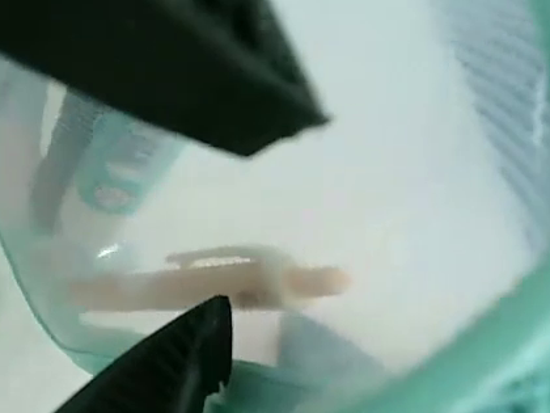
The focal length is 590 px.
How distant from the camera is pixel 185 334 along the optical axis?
117mm

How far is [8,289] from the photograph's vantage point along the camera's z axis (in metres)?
0.244

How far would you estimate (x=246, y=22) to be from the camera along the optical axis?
0.084 meters

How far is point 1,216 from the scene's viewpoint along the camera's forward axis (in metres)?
0.248

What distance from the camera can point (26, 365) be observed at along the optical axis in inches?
9.37

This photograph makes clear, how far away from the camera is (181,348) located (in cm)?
11.2

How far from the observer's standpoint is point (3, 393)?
0.230 m

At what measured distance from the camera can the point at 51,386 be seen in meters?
0.240
